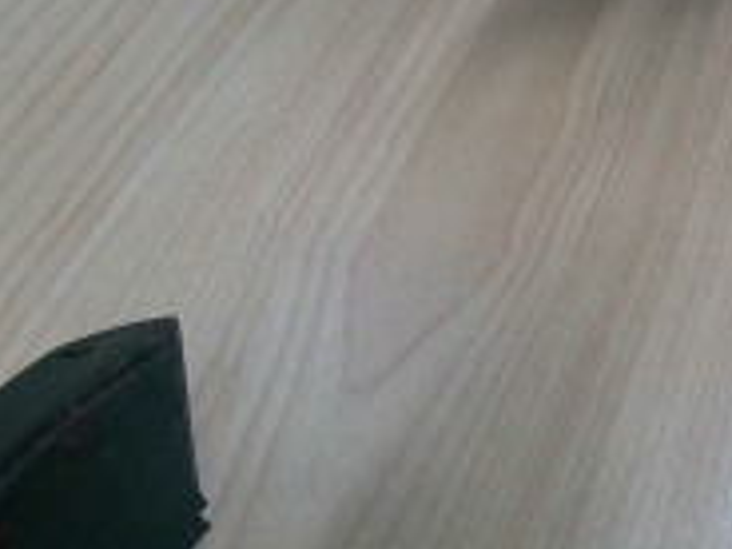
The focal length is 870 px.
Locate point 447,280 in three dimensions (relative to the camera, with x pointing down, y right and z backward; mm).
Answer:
(1, 13, -137)

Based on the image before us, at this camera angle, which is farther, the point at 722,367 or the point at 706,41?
the point at 706,41

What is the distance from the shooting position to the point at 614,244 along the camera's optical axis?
13.6 cm

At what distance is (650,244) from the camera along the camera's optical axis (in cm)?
13.5

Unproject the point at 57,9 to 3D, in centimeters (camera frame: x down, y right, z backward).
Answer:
(-5.3, -6.1, -19.1)

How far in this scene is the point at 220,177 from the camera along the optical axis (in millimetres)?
158

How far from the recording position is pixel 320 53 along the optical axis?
0.568 ft

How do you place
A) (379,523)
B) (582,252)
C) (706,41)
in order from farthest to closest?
(706,41), (582,252), (379,523)

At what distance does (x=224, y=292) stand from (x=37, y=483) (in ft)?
0.248

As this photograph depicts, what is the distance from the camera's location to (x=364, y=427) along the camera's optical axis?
0.409ft

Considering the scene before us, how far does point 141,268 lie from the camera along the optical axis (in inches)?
5.83

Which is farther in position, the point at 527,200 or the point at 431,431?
the point at 527,200

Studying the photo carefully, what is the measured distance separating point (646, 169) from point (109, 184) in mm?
93

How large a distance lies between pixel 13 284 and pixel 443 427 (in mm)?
75

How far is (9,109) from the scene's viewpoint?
175 mm

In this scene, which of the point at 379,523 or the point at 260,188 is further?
the point at 260,188

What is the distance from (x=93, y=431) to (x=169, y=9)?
0.430ft

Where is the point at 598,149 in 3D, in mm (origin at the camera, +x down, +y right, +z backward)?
(-22, 41, -149)

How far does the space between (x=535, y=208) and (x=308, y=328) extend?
0.042 meters

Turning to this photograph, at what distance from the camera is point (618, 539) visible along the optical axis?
109 mm

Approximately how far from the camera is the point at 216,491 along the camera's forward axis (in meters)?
0.123

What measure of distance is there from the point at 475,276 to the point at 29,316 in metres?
0.070

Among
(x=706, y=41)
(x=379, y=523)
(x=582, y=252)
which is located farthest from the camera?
(x=706, y=41)
